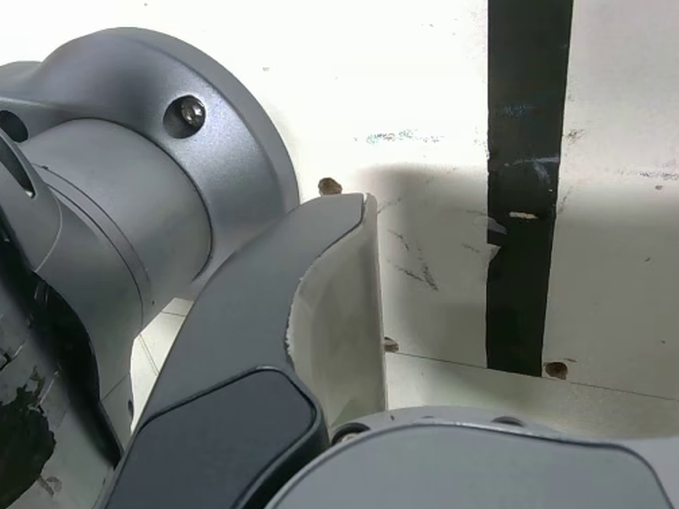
In this photo, of pixel (62, 370) and pixel (438, 400), the more distant one is pixel (438, 400).
Comparing pixel (143, 66) with pixel (193, 287), the object at greater depth is pixel (193, 287).
Of pixel (105, 377) and pixel (493, 307), nearest the camera position is pixel (105, 377).
